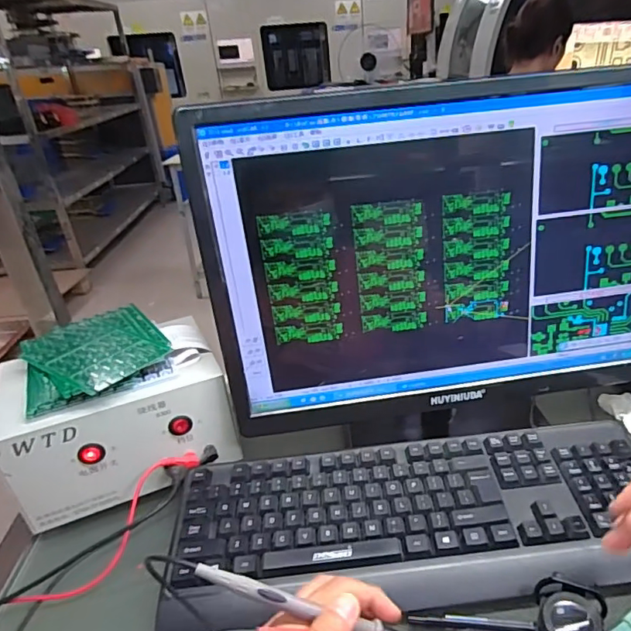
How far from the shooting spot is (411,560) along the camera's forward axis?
0.384 metres

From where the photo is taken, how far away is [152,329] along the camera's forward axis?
55.2 cm

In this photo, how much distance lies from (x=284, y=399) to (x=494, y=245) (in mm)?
246

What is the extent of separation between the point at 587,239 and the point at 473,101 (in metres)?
0.166

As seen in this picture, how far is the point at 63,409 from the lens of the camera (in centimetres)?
46.1

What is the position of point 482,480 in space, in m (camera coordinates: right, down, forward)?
(0.152, 0.150, 0.436)

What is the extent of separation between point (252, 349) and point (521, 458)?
273 mm

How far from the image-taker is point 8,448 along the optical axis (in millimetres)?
441

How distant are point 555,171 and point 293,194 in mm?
584

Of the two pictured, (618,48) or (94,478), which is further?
(618,48)

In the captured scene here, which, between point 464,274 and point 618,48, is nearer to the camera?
point 464,274

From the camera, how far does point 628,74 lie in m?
0.420

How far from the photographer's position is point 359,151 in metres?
0.938

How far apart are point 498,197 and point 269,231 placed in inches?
8.02

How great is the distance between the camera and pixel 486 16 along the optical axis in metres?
2.497

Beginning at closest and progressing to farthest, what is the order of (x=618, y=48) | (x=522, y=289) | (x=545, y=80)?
1. (x=545, y=80)
2. (x=522, y=289)
3. (x=618, y=48)

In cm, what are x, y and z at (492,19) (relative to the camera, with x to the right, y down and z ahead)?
(85.4, -140.7, 246.7)

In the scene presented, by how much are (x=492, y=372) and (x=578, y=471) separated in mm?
123

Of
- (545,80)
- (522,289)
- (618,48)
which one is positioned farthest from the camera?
(618,48)

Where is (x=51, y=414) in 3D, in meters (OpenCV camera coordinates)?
(-0.230, 0.088, 0.457)

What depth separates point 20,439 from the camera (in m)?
0.443

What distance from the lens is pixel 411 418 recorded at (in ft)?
1.906

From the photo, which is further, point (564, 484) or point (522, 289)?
point (522, 289)
